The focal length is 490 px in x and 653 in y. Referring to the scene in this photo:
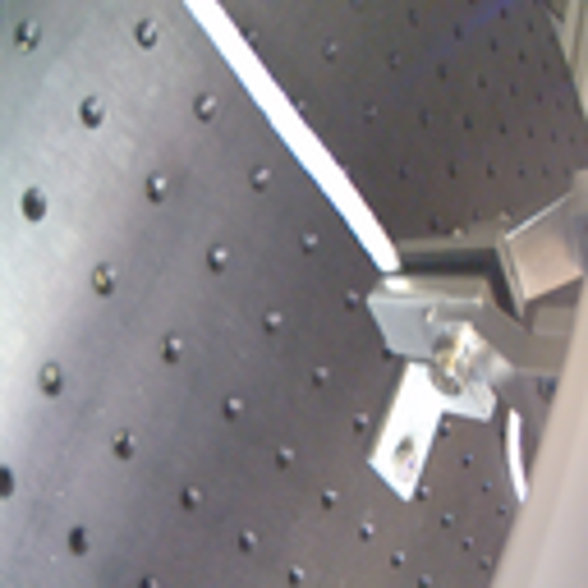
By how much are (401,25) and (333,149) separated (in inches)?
2.45

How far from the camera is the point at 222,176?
0.148 metres

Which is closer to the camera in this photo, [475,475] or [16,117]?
[16,117]

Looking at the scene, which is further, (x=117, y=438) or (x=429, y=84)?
(x=429, y=84)

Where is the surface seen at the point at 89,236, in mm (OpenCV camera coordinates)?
(-55, -12, 125)

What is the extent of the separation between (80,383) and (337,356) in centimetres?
9.0

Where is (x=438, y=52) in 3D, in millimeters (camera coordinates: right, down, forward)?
(69, -86, 210)

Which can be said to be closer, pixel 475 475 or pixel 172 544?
pixel 172 544

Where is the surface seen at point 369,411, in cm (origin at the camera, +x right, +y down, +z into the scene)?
(3.0, 3.3, 18.5)

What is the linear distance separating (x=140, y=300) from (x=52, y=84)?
0.051 m

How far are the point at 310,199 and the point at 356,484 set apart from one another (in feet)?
0.272

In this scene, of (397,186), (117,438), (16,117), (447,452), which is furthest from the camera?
(447,452)

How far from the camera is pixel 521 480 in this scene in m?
0.253

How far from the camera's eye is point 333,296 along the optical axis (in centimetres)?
17.4

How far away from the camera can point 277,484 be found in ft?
0.529

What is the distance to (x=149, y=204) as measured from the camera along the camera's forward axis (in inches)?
5.28

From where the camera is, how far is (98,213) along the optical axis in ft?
0.413

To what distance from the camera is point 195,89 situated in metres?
0.142

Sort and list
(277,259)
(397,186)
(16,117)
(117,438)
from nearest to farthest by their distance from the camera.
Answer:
1. (16,117)
2. (117,438)
3. (277,259)
4. (397,186)

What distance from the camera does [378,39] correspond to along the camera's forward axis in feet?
0.614

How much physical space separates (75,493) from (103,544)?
0.014 m

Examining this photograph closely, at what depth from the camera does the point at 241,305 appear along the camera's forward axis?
0.152 m
